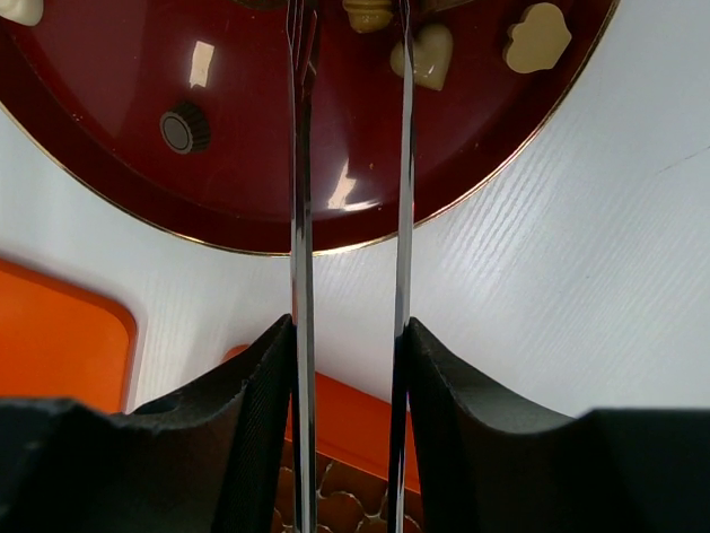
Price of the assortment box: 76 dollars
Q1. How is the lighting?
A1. The light is bright enough to leave shiny reflections, though the gripper at the bottom looks very dark.

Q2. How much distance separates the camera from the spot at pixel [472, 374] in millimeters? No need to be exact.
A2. 91 millimetres or so.

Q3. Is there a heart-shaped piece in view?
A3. Yes, there is a pale heart-shaped piece.

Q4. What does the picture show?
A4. A gripper holding metal tweezers reaches over a dark red plate with a few chocolates, with orange objects nearby on a white surface.

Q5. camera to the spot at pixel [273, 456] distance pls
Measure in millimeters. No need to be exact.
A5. Somewhere near 96 millimetres.

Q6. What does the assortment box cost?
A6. The assortment box costs 76 dollars.

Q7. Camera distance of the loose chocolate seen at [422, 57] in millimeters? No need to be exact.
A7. The camera is 195 millimetres from the loose chocolate seen at [422, 57].

